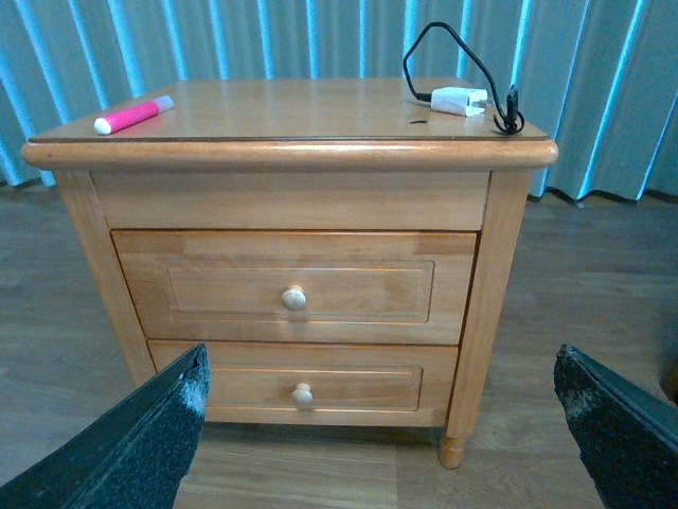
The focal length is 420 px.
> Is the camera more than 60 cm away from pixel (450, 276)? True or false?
False
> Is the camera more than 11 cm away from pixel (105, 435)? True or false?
False
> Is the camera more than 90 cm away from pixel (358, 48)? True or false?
True
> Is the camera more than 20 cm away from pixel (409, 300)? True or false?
True
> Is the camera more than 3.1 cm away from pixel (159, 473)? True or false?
True
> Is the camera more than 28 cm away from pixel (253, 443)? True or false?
True
